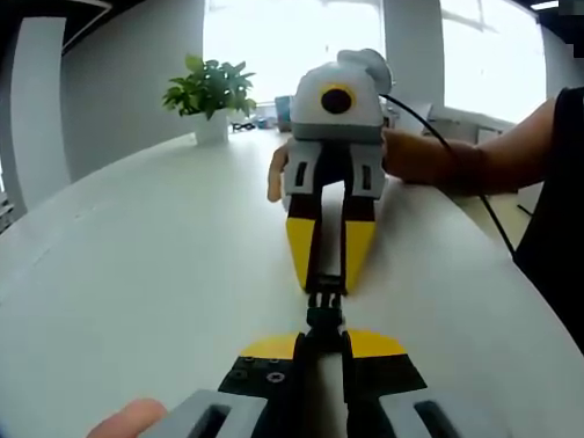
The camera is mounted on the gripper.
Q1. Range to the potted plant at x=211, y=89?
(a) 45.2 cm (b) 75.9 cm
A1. b

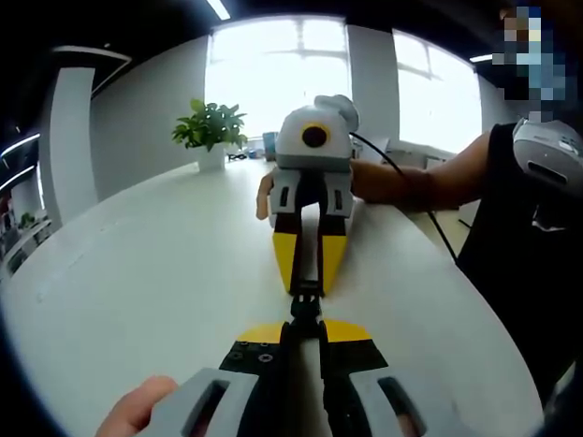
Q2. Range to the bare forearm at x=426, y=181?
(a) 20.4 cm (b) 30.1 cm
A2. b

